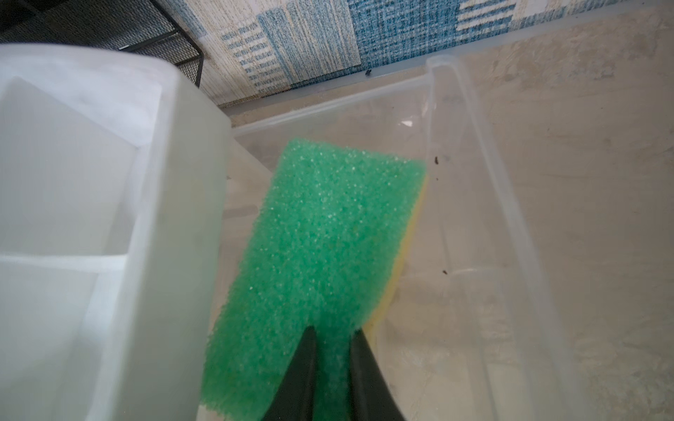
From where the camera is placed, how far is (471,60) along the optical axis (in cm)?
31.7

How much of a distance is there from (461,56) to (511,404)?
1.228 feet

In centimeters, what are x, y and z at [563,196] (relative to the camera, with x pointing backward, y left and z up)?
(-23.4, -22.9, 1.1)

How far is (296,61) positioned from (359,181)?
1.212 feet

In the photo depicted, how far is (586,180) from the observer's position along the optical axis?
0.762 feet

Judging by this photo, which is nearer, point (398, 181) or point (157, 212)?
point (157, 212)

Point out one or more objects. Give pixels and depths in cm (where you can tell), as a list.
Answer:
- green-and-yellow sponge (320, 225): 10.6 cm
- pulled-out clear drawer (474, 174)

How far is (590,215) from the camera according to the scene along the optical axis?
222 millimetres

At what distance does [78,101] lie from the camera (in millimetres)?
106

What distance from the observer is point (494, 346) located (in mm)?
214

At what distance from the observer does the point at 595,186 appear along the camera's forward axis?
229mm

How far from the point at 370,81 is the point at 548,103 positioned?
222 millimetres

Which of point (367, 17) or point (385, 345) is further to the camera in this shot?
point (367, 17)

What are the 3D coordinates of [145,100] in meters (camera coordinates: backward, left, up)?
(-0.110, 0.087, 0.047)

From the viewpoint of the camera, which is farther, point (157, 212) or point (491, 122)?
point (491, 122)

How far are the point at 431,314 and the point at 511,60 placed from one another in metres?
0.31

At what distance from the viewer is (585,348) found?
195 mm

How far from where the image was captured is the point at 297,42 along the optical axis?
36.9 cm
